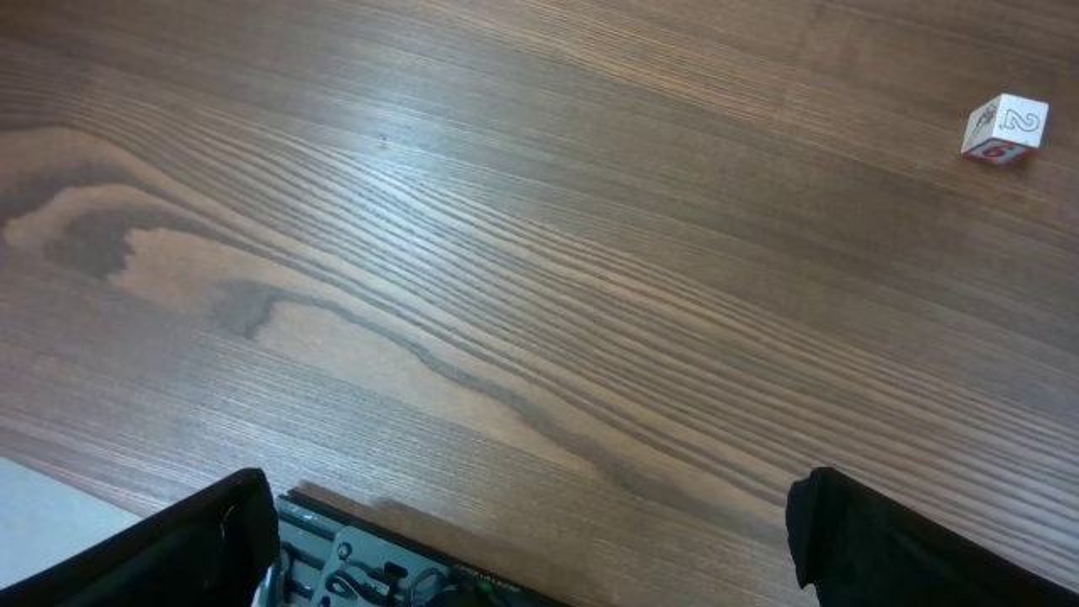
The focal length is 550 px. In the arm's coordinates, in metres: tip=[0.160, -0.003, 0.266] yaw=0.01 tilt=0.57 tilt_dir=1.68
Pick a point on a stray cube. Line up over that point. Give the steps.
Stray cube: pixel (1005, 125)
Going straight down, the gripper lands at: (562, 401)
Offset right in the image ≈ 0.280 m
Offset up in the image ≈ 0.178 m
Image right, in the arm's axes = (cos(yaw), sin(yaw)) = (cos(0.01), sin(0.01)) = (1.000, 0.010)
Image up, in the arm's axes = (-sin(yaw), cos(yaw)) = (-0.010, 1.000)
Move = offset right · image right + offset up · image up = 0.280 · (1.000, 0.010) + 0.178 · (-0.010, 1.000) = (0.278, 0.181) m
Target = tip + move = (0.160, -0.003) + (0.278, 0.181) = (0.438, 0.178) m
Length of the move = √(0.278² + 0.181²) = 0.332 m
Lined up before the move (within 0.02 m)? 0.332 ≥ 0.02, so no
